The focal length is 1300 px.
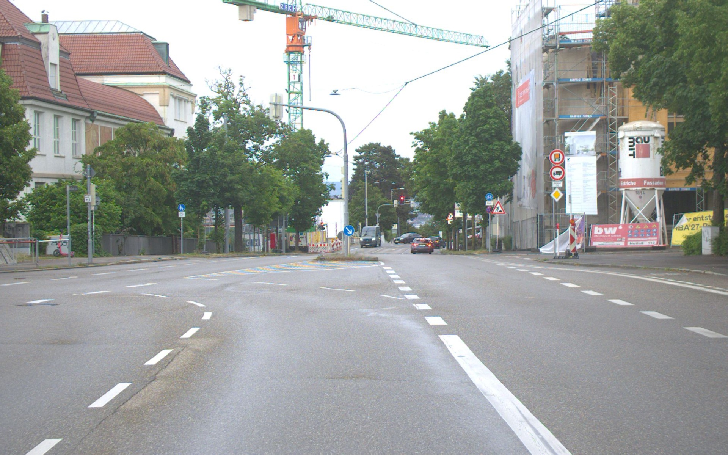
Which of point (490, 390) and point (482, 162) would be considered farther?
point (482, 162)

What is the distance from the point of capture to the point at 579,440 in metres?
8.94

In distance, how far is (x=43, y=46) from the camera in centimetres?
7667

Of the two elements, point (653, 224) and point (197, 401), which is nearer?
point (197, 401)

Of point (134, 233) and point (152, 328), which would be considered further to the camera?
point (134, 233)

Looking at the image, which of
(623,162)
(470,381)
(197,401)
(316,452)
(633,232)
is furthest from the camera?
(623,162)

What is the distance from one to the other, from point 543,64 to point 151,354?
206 ft

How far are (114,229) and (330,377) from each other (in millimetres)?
50901

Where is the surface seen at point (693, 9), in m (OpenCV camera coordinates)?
(9.44, -6.02, 36.93)

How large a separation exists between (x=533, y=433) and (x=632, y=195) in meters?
64.4

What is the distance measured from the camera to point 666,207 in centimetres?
6757

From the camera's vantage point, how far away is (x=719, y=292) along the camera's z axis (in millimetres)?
25559

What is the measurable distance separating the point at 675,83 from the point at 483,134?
30244 millimetres

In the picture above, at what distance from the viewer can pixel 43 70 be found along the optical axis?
2975 inches

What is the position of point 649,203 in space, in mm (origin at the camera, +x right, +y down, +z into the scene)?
(14822, -993, 66890)

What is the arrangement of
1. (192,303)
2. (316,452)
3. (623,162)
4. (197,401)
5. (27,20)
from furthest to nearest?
(27,20) → (623,162) → (192,303) → (197,401) → (316,452)

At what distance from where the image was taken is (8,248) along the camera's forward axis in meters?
49.0

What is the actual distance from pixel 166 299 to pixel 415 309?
5.17m

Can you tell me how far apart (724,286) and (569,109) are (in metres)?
47.0

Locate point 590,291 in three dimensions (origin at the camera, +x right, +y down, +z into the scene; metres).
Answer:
(4.69, 1.40, 26.58)

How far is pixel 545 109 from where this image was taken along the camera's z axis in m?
74.1

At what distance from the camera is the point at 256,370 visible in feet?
42.5

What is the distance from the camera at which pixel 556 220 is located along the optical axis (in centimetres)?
7827
